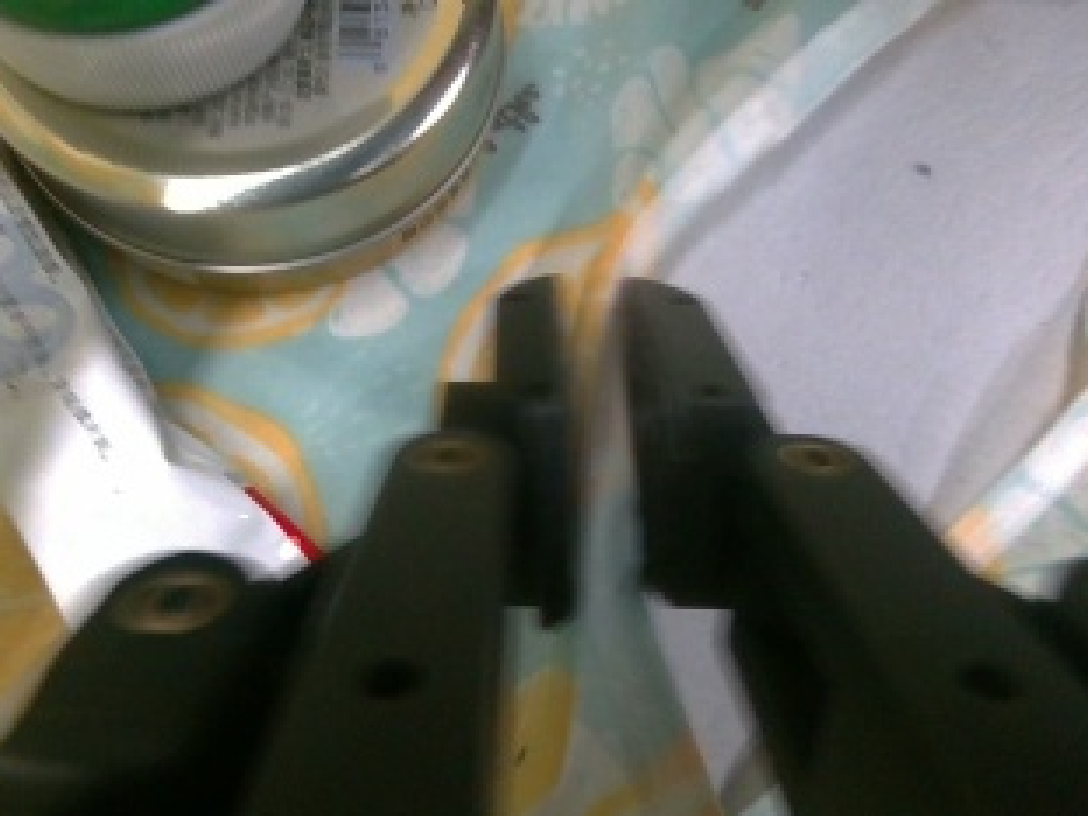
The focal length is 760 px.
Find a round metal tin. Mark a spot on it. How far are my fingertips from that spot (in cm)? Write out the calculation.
Where the fingertips would meet: pixel (572, 387), depth ≈ 10.8 cm
Round metal tin: pixel (264, 187), depth ≈ 9.1 cm
Ahead = object depth - fingertip depth = 9.1 - 10.8 = -1.7 cm
Right of the fingertips ≈ -3.8 cm
Down from the fingertips ≈ -2.3 cm
Distance = √(ahead² + right² + down²) = √((-1.7)² + (-3.8)² + (-2.3)²) = 4.8 cm
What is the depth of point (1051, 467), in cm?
11.3
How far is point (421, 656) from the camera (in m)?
0.05
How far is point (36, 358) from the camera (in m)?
0.09
